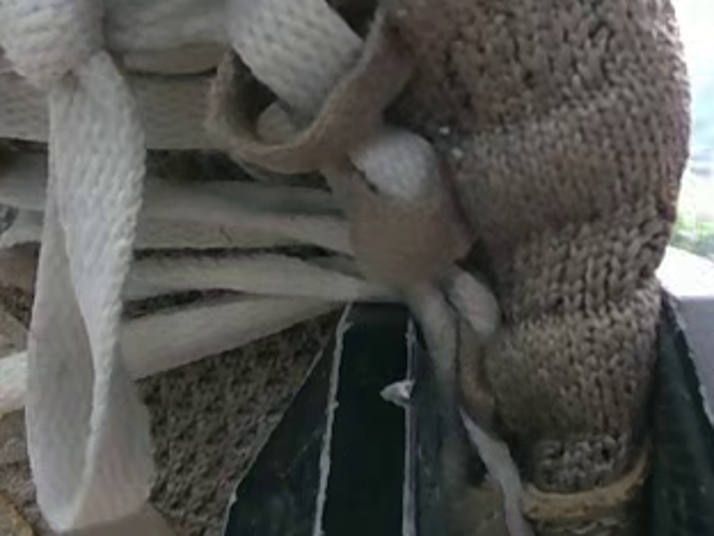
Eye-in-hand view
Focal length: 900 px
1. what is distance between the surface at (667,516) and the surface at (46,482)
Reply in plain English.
Straight-line distance, the surface at (667,516) to the surface at (46,482): 57 mm.
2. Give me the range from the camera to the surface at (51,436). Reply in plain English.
Measured from the camera, the surface at (51,436) is 90 mm away.
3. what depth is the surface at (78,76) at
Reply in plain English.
The surface at (78,76) is at a depth of 75 mm.
